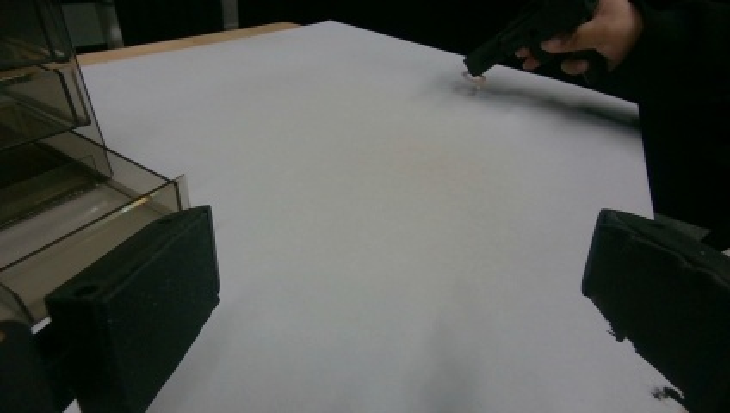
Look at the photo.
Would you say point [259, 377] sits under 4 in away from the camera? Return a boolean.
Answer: false
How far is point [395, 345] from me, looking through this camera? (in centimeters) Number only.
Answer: 16.2
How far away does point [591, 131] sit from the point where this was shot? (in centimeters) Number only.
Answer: 39.4
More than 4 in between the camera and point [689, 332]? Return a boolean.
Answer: false
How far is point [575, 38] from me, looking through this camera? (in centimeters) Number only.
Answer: 36.8
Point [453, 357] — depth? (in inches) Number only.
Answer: 6.3
